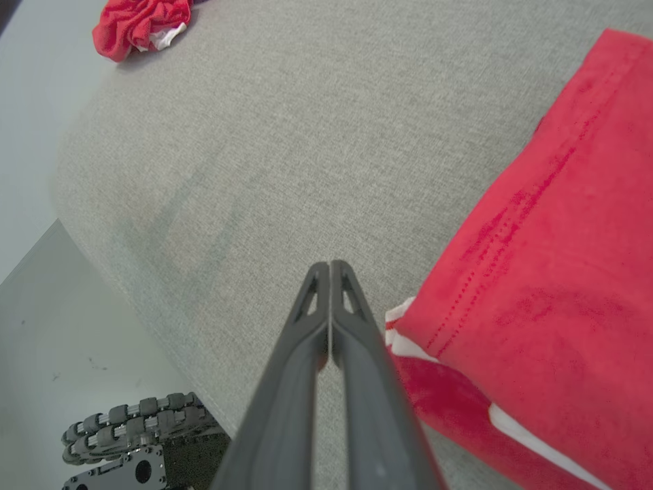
Operator: Need depth of the point at [584, 19] from the camera. (in inches) Answer in a sentence.
Robot: From where the picture was taken, the point at [584, 19] is about 7.3in away.
Operator: Which is the far one, the point at [469, 418] or the point at [449, 67]? Answer in a sentence.
Robot: Between the point at [449, 67] and the point at [469, 418], the one that lies farther from the camera is the point at [449, 67].
Operator: Estimate the camera's range to the point at [498, 250]. (in inches) Answer in a sentence.
Robot: The distance from the camera to the point at [498, 250] is 4.7in.
Operator: Which is at less depth: the point at [190, 130] or the point at [585, 170]? Answer in a sentence.
Robot: The nearer to the camera, of the point at [190, 130] and the point at [585, 170], is the point at [585, 170].
